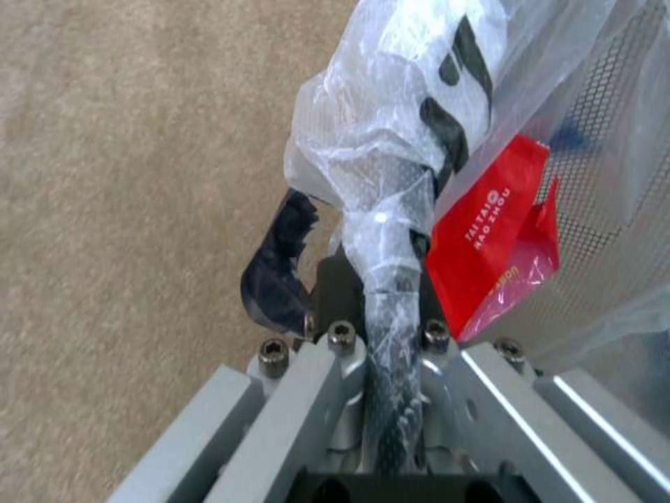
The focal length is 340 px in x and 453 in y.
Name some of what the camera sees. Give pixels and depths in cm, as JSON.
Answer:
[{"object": "red wrapper", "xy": [488, 237], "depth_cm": 18.7}]

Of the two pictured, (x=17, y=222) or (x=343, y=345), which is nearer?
(x=343, y=345)

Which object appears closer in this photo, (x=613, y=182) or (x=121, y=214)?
(x=613, y=182)

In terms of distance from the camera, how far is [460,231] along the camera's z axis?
19.3cm

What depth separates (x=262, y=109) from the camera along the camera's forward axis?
0.421m

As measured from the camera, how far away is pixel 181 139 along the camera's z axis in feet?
1.270

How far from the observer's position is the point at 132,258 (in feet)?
1.132

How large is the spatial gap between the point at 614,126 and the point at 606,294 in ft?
0.249

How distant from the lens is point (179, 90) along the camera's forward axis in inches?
15.78

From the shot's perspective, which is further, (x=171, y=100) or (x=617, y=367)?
(x=171, y=100)

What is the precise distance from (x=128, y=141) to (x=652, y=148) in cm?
44.0

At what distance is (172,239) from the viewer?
35.8cm

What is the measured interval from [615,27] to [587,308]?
0.400 feet

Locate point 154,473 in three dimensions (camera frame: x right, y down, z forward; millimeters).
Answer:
(-33, 31, 63)

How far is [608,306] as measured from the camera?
20.3 centimetres

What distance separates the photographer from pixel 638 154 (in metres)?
0.172

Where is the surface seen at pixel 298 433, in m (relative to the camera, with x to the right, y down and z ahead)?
(-0.007, 0.027, 0.069)

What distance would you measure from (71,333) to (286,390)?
1.105 ft
